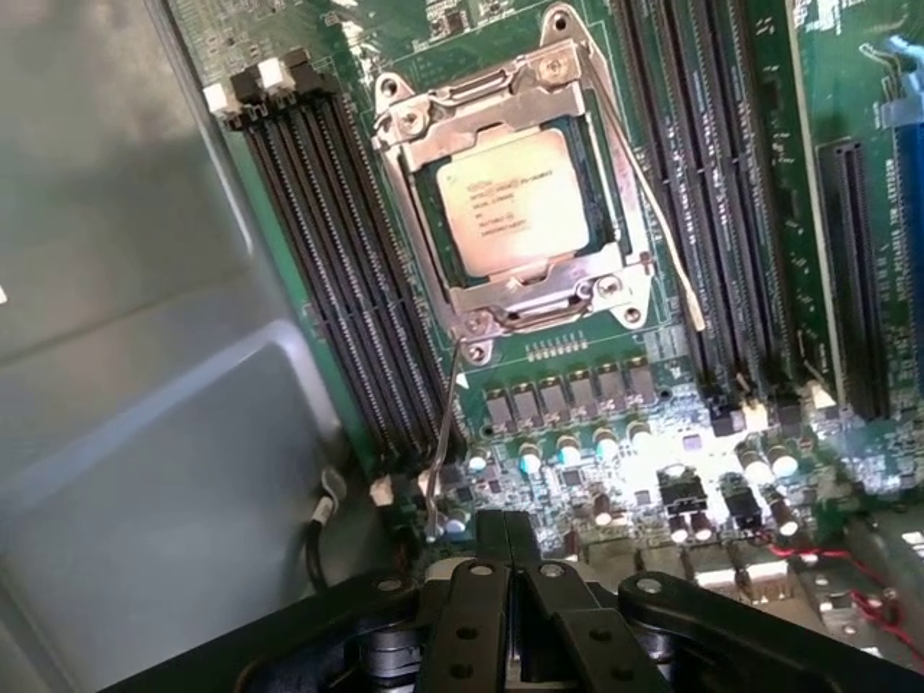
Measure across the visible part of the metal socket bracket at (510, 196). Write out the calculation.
Actual size ≈ 7.7 cm
Opposite edges: (411, 233), (632, 153)
Apparent size = √((632 − 411)² + (233 − 153)²) = 235 px
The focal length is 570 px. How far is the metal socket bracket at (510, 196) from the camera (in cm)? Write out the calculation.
Distance from the camera = focal length × actual size ÷ apparent size = 570 × 7.7 ÷ 235 = 18.7 cm
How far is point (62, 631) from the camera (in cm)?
10.7
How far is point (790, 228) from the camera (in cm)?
16.4
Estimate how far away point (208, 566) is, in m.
0.15
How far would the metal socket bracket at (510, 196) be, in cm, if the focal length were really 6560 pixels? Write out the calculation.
Distance from the camera = focal length × actual size ÷ apparent size = 6560 × 7.7 ÷ 235 = 214.9 cm
